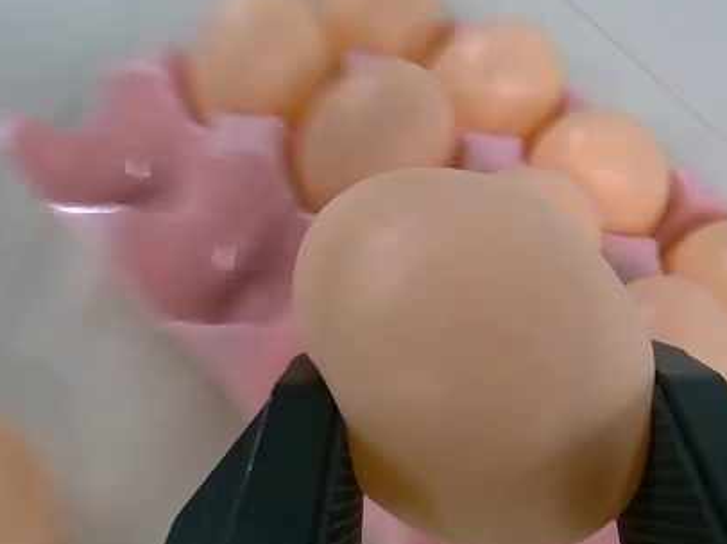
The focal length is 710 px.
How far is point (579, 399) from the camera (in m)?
0.072
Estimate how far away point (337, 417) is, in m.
0.074
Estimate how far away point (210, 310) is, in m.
0.178
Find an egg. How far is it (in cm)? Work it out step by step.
Pixel: (477, 342)
Edges: (343, 413), (629, 298)
Span in pixels = sqrt((629 - 343)**2 + (413 - 298)**2) = 308 px
Actual span ~ 3.4 cm
Distance from the camera = focal length * actual span / span in pixels = 710 * 3.4 / 308 = 7.8 cm
